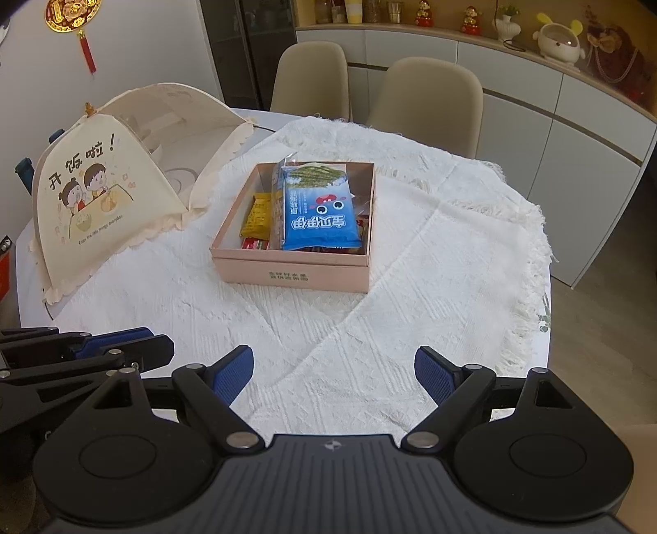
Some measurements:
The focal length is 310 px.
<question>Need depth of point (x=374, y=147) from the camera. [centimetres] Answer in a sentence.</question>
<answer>In this image, the depth of point (x=374, y=147) is roughly 58.6 cm.</answer>
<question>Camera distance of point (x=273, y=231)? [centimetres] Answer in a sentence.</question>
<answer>The camera is separated from point (x=273, y=231) by 38.0 cm.</answer>
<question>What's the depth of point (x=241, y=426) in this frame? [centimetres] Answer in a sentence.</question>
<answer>The depth of point (x=241, y=426) is 6.1 cm.</answer>
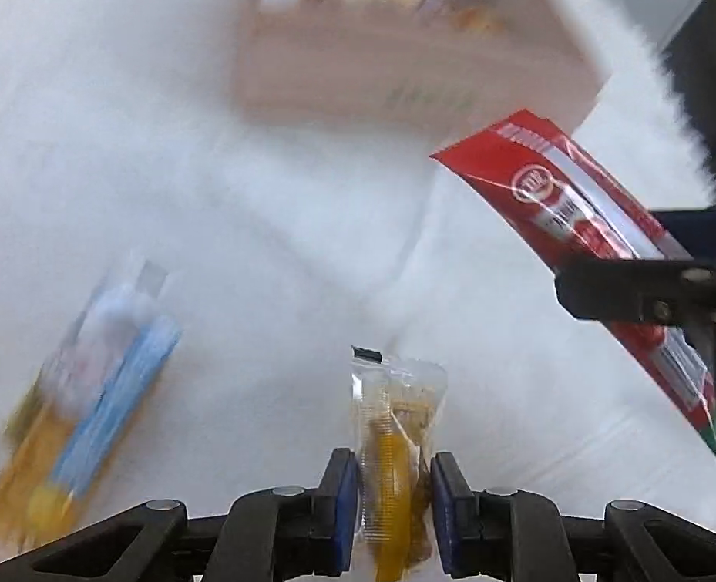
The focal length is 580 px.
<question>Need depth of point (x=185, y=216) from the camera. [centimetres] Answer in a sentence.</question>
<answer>In this image, the depth of point (x=185, y=216) is roughly 24.1 cm.</answer>
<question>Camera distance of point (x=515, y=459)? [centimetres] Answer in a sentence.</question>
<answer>The camera is separated from point (x=515, y=459) by 22.5 cm.</answer>
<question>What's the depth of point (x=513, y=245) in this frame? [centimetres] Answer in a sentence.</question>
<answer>The depth of point (x=513, y=245) is 28.6 cm.</answer>
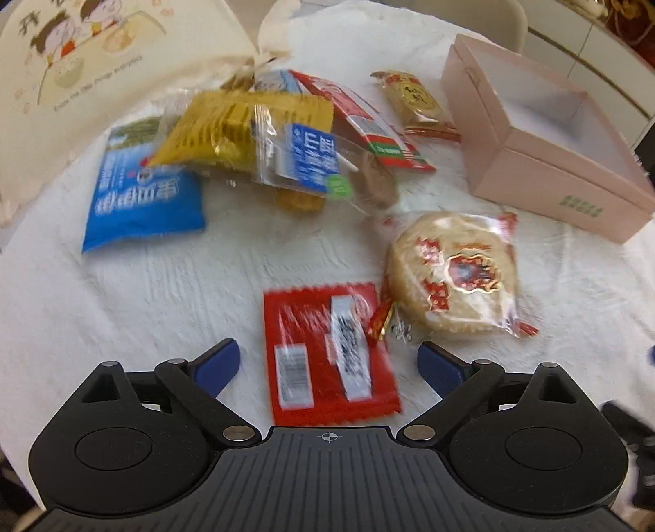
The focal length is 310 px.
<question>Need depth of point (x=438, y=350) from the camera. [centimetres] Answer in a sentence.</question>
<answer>In this image, the depth of point (x=438, y=350) is roughly 11.7 cm.</answer>
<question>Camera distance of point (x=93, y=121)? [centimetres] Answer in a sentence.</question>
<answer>The camera is separated from point (x=93, y=121) by 22.5 cm.</answer>
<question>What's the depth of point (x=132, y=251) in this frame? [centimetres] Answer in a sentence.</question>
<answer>The depth of point (x=132, y=251) is 17.3 cm.</answer>
